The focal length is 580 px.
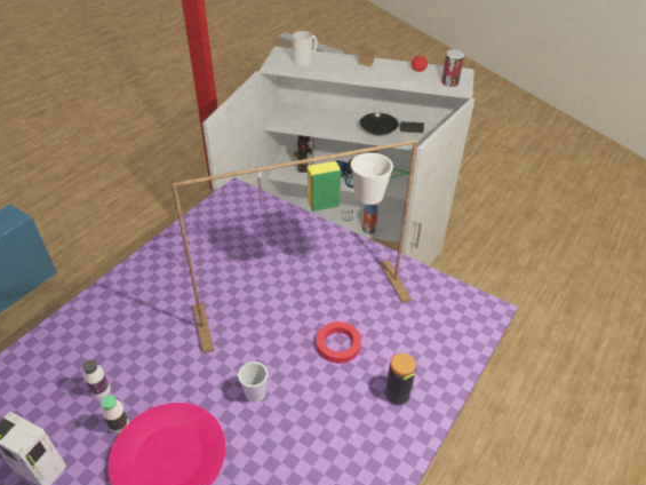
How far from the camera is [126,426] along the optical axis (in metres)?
1.287

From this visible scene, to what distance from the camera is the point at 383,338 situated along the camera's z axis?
4.908 ft

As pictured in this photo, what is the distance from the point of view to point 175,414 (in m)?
1.316

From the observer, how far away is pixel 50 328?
1.504 m

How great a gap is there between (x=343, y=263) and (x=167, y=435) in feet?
2.236

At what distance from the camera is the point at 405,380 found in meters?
1.278

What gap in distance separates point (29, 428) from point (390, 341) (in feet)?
2.749

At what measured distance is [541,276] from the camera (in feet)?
8.304

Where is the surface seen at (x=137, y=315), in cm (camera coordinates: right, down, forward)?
(-49.4, 19.4, 154.0)

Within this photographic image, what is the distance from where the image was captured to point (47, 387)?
4.519 feet

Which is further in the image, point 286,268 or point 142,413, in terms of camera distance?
point 286,268

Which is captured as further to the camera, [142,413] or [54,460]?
[142,413]

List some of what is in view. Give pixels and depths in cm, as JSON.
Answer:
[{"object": "cup", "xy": [254, 378], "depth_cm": 136.7}, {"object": "bottle", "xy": [113, 414], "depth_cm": 124.4}]

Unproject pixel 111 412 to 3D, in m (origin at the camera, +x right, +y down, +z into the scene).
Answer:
(-0.454, 0.365, 1.240)

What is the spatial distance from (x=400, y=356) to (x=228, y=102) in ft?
3.914

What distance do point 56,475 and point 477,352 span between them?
3.311 feet

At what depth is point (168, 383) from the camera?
1388 millimetres
